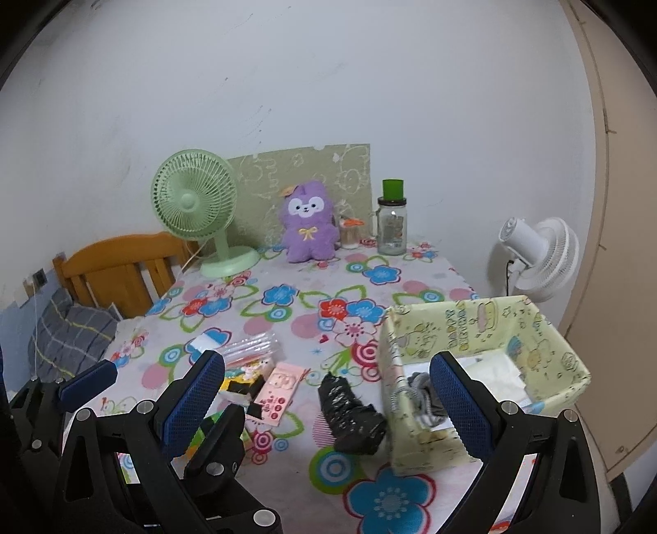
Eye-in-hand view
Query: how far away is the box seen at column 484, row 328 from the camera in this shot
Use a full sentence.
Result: Seen from the camera, the box seen at column 484, row 328 lies at a depth of 0.268 m.
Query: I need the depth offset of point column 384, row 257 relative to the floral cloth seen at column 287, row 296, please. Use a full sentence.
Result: The depth of point column 384, row 257 exceeds that of the floral cloth seen at column 287, row 296 by 0.123 m.
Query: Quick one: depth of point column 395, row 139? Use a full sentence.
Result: The range from the camera to point column 395, row 139 is 0.620 m.
